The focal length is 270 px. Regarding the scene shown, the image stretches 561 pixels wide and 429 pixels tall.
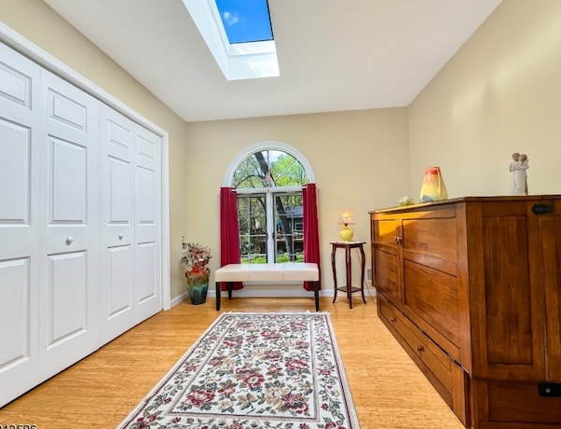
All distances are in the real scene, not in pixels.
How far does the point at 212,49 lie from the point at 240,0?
1.53 feet

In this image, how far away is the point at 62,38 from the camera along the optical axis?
2003 millimetres

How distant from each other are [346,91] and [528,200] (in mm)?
2480

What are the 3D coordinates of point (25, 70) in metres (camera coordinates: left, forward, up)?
(1.66, 1.75, 0.94)

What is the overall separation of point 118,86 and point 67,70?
60 cm

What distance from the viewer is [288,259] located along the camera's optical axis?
407cm

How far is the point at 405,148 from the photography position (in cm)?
375

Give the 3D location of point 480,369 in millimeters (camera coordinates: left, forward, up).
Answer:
(-963, 1285, -746)

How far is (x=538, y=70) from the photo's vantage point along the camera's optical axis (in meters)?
1.65

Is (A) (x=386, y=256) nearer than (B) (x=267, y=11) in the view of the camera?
No

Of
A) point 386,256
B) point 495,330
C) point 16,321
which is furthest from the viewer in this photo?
point 386,256

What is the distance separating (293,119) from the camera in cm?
392

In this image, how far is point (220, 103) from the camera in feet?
11.4

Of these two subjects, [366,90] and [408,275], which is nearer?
[408,275]

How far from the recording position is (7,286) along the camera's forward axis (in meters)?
1.64

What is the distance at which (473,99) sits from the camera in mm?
2299

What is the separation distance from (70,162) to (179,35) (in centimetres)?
134

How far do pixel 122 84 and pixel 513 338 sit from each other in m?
3.56

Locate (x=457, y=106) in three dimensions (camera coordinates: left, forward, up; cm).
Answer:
(-173, 257, 106)

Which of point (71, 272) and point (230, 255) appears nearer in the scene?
point (71, 272)

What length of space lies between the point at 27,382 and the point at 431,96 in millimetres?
4366

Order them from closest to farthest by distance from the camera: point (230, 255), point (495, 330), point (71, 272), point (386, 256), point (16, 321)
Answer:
point (495, 330), point (16, 321), point (71, 272), point (386, 256), point (230, 255)

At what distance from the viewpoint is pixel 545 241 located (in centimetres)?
123
